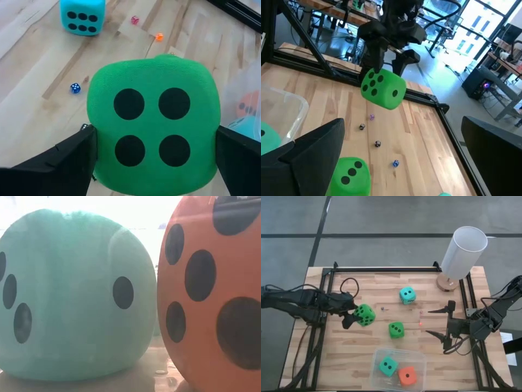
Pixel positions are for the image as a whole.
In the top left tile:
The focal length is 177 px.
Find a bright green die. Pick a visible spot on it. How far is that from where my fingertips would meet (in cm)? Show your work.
Where the fingertips would meet: pixel (156, 130), depth ≈ 11.0 cm
Bright green die: pixel (151, 125), depth ≈ 9.7 cm
Ahead = object depth − fingertip depth = 9.7 − 11.0 = -1.3 cm
Right of the fingertips ≈ -0.4 cm
Down from the fingertips ≈ -0.5 cm
Distance = √(ahead² + right² + down²) = √((-1.3)² + (-0.4)² + (-0.5)²) = 1.4 cm
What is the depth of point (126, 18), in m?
0.441
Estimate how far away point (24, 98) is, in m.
0.293
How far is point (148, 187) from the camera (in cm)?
9.8
